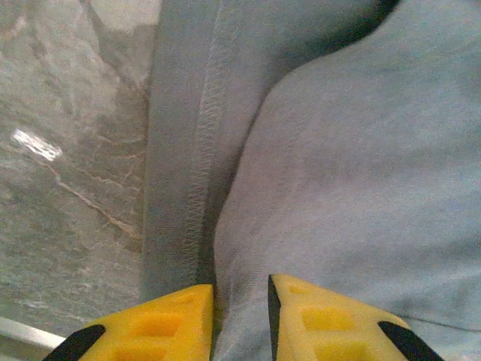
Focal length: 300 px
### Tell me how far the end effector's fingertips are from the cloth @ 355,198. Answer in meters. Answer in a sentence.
Measured at the fingertips, my distance to the cloth @ 355,198 is 0.058 m.

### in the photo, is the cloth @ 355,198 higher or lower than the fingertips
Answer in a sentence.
In the photo, the cloth @ 355,198 appears higher than the fingertips.

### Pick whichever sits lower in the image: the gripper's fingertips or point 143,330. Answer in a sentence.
Point 143,330 is lower in the image.

